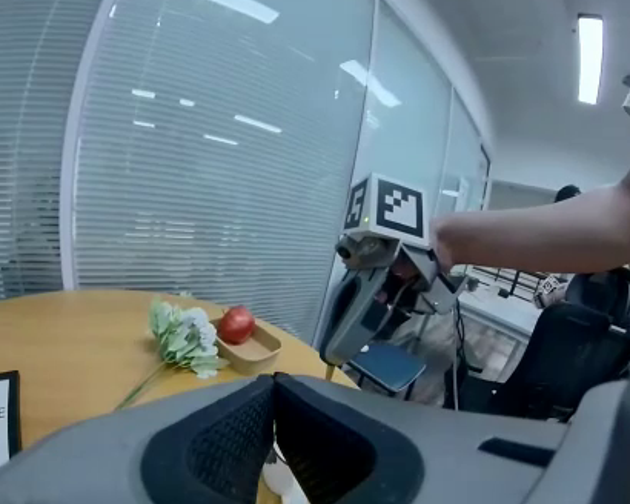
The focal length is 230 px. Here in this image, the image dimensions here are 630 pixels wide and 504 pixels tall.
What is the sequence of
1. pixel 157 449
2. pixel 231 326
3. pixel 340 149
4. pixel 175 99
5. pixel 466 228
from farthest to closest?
pixel 340 149 > pixel 175 99 > pixel 231 326 > pixel 466 228 > pixel 157 449

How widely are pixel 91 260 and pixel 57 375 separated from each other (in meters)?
0.418

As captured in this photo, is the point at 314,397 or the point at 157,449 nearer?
the point at 157,449

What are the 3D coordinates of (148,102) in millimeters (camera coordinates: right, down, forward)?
(-456, -448, 493)

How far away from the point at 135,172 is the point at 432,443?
0.774m

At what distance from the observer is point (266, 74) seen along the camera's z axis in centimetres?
70.3

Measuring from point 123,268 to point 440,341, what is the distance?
296.0 centimetres

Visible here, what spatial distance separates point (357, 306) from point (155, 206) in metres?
0.660

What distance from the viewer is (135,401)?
243 millimetres

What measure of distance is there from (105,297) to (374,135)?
4.295 ft

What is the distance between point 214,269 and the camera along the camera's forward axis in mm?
767

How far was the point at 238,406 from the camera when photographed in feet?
0.233

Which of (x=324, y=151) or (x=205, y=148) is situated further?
(x=324, y=151)

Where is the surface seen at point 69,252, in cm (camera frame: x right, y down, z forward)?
(-67.2, -0.4, 42.4)

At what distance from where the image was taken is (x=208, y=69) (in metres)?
0.576

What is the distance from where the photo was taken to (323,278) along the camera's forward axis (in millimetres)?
1149

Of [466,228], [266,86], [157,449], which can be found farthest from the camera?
[266,86]

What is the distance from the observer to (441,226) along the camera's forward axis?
9.61 inches

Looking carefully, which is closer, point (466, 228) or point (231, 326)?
point (466, 228)

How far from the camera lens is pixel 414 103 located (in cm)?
131.2

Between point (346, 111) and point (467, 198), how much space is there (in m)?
2.074

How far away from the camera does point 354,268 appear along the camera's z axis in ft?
0.885

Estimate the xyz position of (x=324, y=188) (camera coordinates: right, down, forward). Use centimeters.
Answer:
(4.8, -27.6, 100.5)
